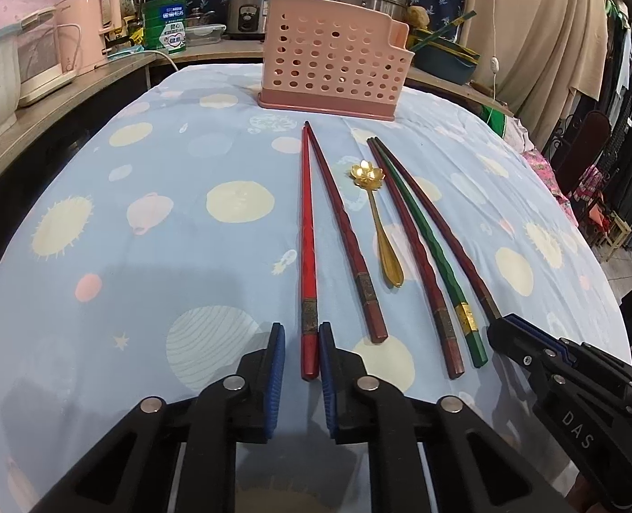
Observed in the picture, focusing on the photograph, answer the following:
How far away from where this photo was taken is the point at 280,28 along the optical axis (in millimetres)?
221

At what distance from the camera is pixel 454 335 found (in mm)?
133

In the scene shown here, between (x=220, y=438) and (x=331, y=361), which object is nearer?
(x=220, y=438)

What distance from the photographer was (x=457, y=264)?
0.573 feet

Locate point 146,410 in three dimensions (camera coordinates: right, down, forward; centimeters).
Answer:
(-4.7, 4.3, 5.7)

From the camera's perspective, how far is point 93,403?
0.268ft

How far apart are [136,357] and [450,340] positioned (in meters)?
0.16

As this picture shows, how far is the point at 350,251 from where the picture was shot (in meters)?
0.16

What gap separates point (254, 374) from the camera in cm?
8.4

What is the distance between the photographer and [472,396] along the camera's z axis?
0.12 meters

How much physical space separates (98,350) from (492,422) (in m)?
0.21

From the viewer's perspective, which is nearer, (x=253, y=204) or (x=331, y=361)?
(x=331, y=361)

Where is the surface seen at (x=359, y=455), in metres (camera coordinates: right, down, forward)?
(0.020, 0.084, 0.094)

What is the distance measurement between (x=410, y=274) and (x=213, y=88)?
1.178ft

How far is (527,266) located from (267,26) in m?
0.35

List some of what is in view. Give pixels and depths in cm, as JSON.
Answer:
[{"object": "pink perforated holder", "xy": [331, 62], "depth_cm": 25.8}, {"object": "green chopstick", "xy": [443, 262], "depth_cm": 16.9}, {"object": "bright red chopstick", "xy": [307, 254], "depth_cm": 15.6}, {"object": "dark red chopstick", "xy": [344, 237], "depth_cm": 17.0}, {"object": "gold spoon", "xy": [378, 219], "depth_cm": 18.9}, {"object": "blue patterned cloth", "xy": [121, 260], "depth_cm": 13.3}]

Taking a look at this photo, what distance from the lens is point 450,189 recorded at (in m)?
0.24

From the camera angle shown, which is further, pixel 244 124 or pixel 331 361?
pixel 244 124
